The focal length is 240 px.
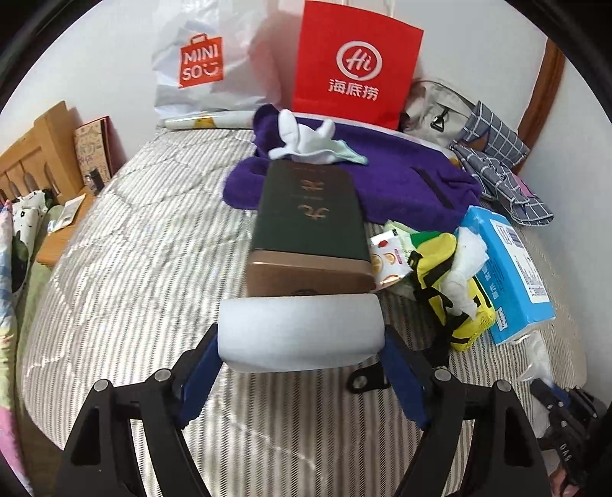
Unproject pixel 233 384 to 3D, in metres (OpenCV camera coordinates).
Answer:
(-0.048, 0.083, 0.145)

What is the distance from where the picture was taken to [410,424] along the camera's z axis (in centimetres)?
13.7

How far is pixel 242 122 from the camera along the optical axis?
0.356 metres

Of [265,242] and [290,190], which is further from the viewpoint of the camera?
[290,190]

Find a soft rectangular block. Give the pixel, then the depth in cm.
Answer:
[300, 331], 9.9 cm

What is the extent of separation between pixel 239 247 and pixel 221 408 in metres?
0.141

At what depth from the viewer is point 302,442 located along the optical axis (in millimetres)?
126

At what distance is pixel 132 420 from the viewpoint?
11.1 cm

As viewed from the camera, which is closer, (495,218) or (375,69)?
(495,218)

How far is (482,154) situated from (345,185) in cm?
44.9

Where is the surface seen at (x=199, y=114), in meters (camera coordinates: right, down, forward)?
(-0.190, -0.277, 0.336)

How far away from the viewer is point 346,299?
0.109 meters

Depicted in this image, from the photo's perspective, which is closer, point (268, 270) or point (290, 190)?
point (268, 270)

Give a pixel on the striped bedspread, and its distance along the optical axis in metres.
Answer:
(134,275), 0.180 metres

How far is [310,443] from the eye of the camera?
12.6 cm

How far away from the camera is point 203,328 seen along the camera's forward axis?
16.5 centimetres

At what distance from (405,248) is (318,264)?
0.401ft

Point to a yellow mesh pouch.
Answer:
(475,328)

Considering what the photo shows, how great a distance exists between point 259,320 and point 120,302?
156 millimetres

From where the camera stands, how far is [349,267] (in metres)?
0.136
